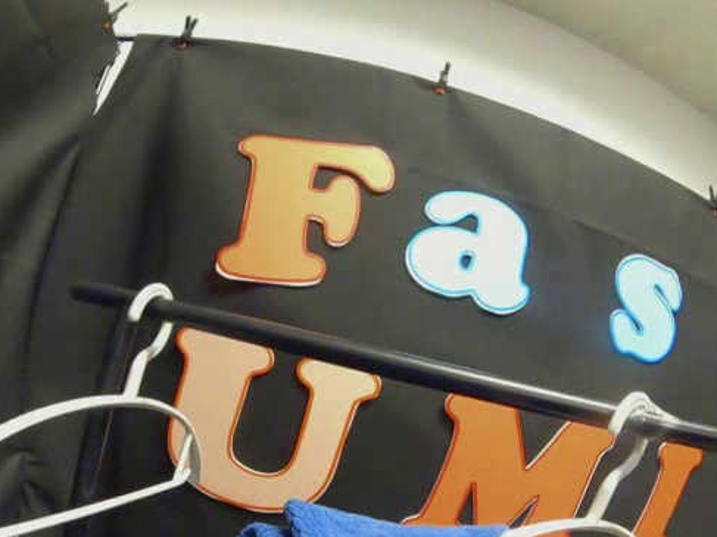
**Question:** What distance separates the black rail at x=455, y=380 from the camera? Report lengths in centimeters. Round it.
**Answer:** 26 cm

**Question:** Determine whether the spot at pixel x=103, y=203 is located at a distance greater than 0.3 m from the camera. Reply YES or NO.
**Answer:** YES

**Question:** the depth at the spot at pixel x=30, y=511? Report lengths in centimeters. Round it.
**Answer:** 60 cm

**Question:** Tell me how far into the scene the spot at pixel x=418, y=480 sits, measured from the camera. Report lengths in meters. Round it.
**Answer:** 0.67 m

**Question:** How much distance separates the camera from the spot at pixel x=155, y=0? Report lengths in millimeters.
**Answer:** 937 mm

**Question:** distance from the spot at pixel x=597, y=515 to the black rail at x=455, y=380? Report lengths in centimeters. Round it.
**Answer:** 14 cm

